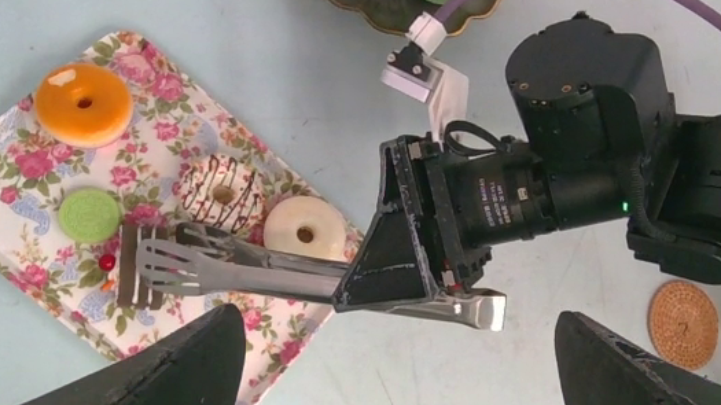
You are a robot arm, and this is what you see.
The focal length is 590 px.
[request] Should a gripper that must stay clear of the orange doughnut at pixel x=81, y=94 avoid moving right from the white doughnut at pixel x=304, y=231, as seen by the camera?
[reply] no
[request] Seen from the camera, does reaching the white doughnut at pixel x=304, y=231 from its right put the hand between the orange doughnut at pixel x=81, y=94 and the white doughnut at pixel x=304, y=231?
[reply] no
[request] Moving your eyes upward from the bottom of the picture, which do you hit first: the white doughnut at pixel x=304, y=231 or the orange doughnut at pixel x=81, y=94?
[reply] the white doughnut
